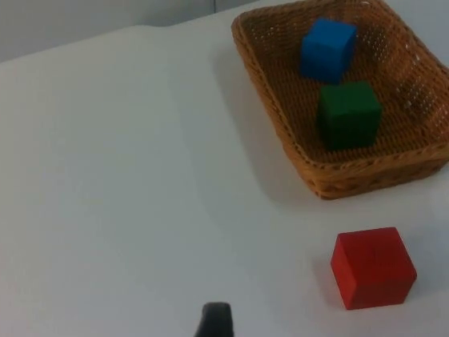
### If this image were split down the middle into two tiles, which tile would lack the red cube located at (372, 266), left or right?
left

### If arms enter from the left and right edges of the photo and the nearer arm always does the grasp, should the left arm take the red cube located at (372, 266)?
no

